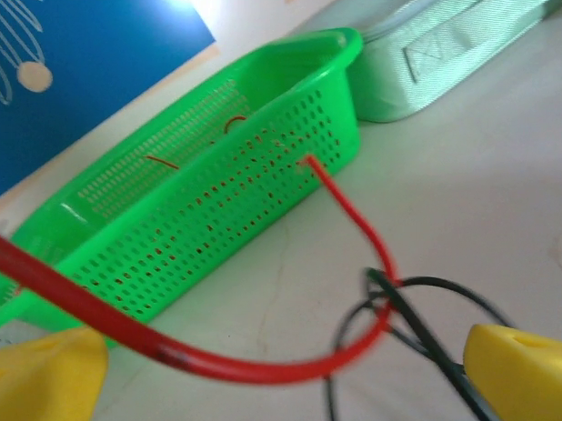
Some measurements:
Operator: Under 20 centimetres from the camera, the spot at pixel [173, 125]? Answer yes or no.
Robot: No.
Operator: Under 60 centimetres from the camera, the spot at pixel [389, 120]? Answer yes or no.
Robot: Yes.
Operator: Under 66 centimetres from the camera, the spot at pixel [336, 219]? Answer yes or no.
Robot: Yes.
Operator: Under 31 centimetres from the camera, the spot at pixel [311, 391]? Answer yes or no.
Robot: Yes.
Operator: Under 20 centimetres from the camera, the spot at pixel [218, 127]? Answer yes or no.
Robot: No.
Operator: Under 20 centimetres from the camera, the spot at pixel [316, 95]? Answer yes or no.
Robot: No.
